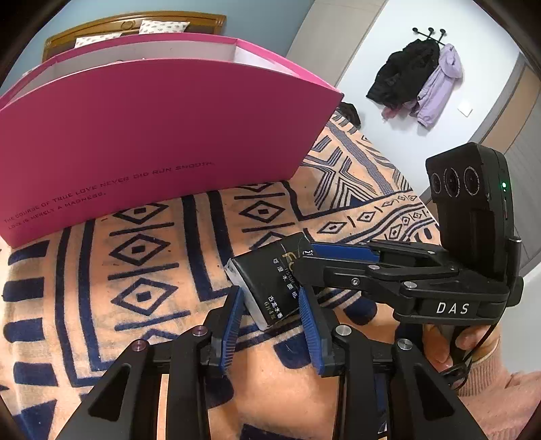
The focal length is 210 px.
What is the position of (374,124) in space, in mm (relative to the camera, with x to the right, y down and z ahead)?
(783, -876, 1277)

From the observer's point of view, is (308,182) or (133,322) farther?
(308,182)

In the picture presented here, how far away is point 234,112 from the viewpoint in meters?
0.110

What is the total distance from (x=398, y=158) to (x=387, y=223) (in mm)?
1351

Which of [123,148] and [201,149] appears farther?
[201,149]

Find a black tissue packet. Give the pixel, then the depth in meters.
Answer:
(270, 282), 0.121 meters

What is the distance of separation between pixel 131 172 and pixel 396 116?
64.22 inches

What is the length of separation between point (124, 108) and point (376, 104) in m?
1.712

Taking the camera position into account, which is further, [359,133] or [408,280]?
[359,133]

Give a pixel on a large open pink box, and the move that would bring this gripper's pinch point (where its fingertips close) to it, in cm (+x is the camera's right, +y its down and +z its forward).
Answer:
[151, 135], offset (-6.7, -9.3, -3.8)

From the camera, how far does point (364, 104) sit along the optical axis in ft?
4.177

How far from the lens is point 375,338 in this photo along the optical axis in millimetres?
140

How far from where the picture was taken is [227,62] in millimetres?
77

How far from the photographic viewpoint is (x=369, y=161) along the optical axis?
34.6 cm

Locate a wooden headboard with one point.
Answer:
(135, 24)

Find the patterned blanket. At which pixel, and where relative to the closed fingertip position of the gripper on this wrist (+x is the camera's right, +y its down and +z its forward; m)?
(135,264), offset (-0.086, -0.018, -0.019)

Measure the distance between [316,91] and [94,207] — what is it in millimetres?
177

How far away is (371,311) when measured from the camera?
15.4 centimetres

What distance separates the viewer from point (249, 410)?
87 mm

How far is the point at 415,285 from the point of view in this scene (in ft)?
0.259

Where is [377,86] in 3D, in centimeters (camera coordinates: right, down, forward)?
(75.0, -108.0, 104.6)
